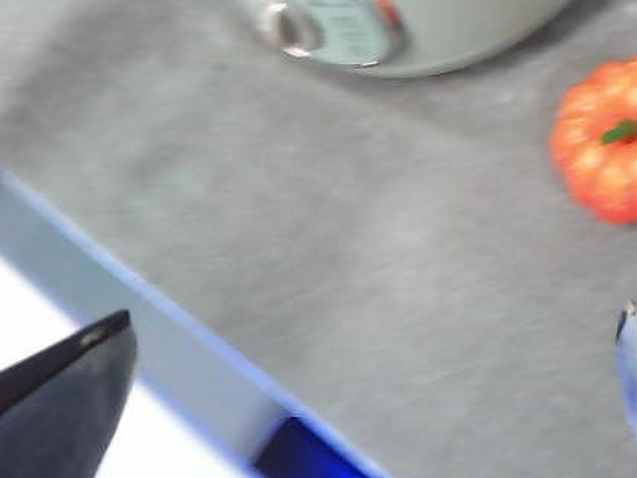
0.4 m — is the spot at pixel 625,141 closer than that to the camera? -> Yes
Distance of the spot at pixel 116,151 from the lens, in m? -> 0.515 m
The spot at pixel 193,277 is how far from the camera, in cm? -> 45.1 cm
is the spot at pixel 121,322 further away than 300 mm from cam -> No
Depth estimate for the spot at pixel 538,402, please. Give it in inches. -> 13.4 in
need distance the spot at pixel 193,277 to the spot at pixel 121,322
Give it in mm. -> 331 mm
